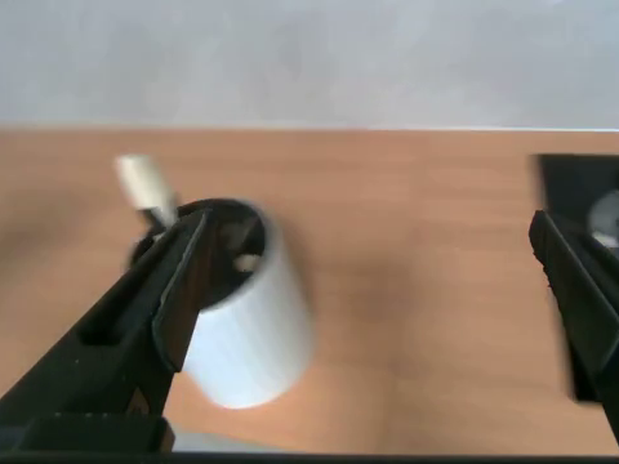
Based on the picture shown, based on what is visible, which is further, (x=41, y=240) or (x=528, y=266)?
(x=41, y=240)

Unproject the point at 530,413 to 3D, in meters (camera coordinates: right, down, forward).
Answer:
(0.242, 0.199, 0.438)

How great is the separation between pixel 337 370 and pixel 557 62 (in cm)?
60.6

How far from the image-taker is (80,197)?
2.884ft

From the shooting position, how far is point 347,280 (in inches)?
23.85

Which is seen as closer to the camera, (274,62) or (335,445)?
(335,445)

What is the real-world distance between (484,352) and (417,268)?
152 mm

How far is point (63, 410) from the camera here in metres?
0.071

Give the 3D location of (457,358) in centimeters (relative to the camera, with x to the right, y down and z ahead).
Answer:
(17.9, 15.4, 49.5)

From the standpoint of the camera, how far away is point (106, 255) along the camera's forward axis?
74.2 cm

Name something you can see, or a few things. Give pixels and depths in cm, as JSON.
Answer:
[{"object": "holder", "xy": [244, 329], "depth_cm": 40.3}]

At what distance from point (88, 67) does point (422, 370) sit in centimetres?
88.6

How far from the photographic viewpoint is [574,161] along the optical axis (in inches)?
27.34

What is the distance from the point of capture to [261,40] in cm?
76.3

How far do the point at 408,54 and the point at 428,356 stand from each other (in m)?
0.505

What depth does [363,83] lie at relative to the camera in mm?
776

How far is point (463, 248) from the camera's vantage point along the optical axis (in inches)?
23.99
